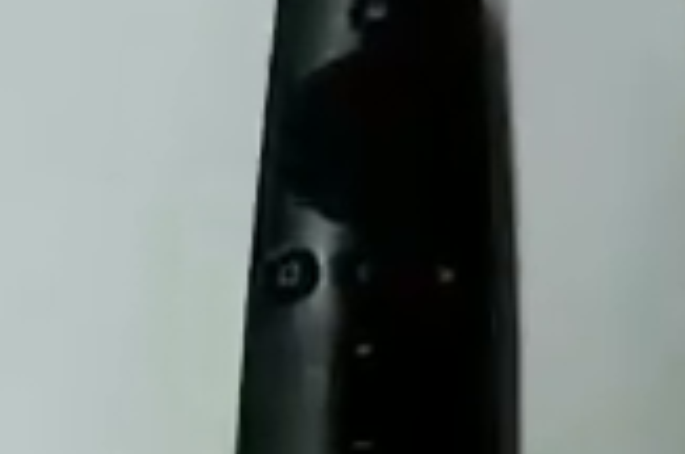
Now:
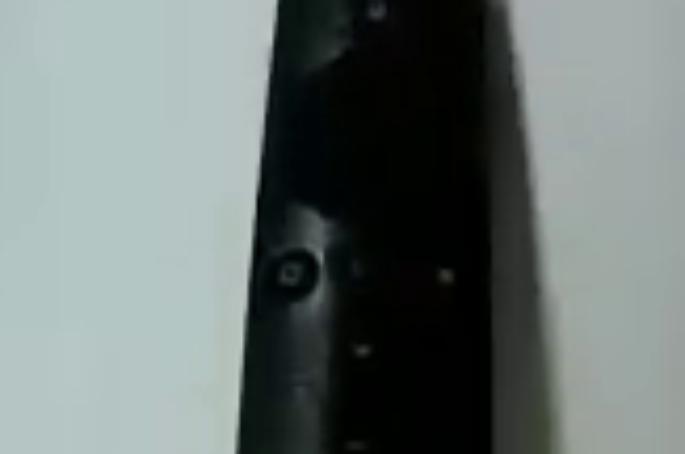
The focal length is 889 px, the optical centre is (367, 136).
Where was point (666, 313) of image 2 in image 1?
out of view
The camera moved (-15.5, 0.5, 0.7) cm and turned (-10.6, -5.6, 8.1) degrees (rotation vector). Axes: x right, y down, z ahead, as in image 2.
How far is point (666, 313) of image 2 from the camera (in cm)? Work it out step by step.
Match in image 1: out of view, so can't triangulate
Estimated depth ≈ 14.6 cm
